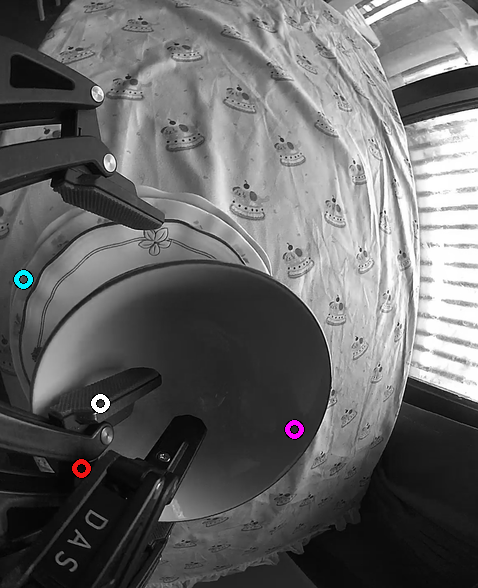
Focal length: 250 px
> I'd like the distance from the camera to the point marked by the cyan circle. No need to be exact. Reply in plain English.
Judging by eye, the point marked by the cyan circle is 12 cm from the camera.
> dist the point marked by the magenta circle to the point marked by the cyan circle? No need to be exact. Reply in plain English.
A straight line from the point marked by the magenta circle to the point marked by the cyan circle would be 18 cm long.
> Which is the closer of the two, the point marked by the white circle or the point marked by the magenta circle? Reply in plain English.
Out of the point marked by the white circle and the point marked by the magenta circle, closest to the camera is the point marked by the white circle.
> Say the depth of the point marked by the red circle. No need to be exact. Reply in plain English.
The point marked by the red circle appears at a camera distance of 6 cm.
